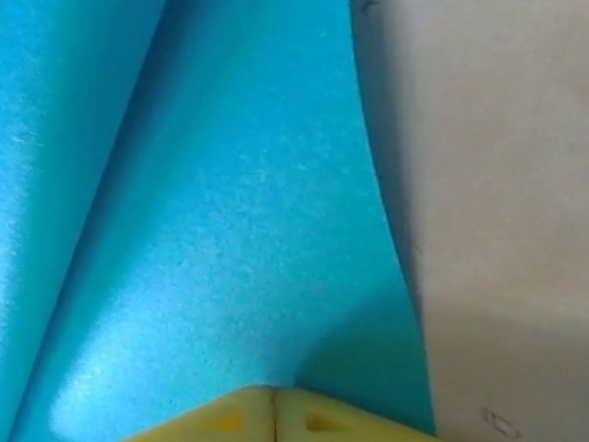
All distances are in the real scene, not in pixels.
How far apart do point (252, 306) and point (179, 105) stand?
0.03 m

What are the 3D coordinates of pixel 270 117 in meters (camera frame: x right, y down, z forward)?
(-0.003, -0.012, 0.076)

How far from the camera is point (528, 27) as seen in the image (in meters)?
0.06

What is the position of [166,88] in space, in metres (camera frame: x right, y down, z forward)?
(-0.015, -0.016, 0.082)

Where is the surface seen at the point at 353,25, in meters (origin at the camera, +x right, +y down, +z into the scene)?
(0.006, -0.020, 0.068)

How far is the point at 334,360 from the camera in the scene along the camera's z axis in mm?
85

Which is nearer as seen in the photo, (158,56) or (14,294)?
(158,56)

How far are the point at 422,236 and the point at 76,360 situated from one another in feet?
0.22

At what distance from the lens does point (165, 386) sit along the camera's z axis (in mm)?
105

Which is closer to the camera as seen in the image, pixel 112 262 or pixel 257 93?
pixel 257 93

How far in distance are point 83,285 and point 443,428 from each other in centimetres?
5.6

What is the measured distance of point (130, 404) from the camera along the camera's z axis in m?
0.11

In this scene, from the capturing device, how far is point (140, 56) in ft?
0.26

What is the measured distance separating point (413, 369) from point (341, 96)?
0.03 metres

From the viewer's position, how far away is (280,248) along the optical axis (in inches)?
3.26

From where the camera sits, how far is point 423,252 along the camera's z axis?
0.07 metres

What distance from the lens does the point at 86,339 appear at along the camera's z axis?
0.361ft

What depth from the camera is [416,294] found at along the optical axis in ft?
0.25

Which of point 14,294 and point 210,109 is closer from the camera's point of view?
point 210,109

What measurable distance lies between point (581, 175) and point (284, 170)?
0.03 meters
